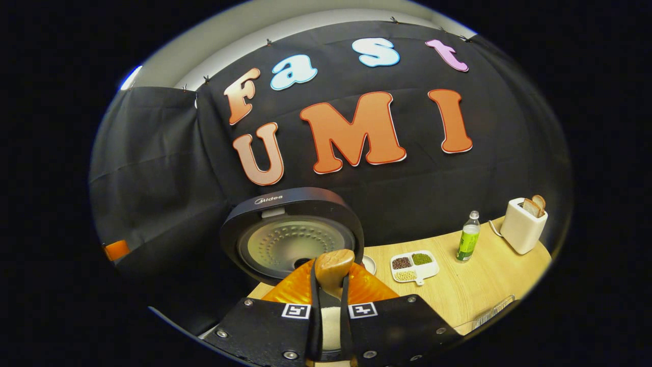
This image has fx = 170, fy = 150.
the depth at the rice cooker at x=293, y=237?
23.4 centimeters

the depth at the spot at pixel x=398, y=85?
47.2 centimeters

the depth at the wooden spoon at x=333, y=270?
10.2 centimeters

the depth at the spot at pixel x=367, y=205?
65.7 centimeters

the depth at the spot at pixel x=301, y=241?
24.4 centimeters

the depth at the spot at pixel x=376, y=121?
54.2 centimeters

